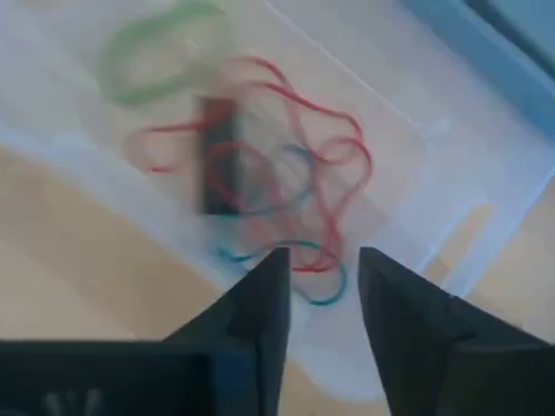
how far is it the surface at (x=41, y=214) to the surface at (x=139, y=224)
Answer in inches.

Looks like 2.0 inches.

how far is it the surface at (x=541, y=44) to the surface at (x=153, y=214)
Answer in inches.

Looks like 9.8 inches.

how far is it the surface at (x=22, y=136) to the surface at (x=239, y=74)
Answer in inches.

Looks like 4.7 inches.

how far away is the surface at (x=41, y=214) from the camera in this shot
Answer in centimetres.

It's about 19.9 centimetres away.

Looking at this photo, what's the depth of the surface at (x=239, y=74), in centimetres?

Somewhere near 20.6 centimetres.

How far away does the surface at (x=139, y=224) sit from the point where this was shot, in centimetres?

It's 20.4 centimetres away.

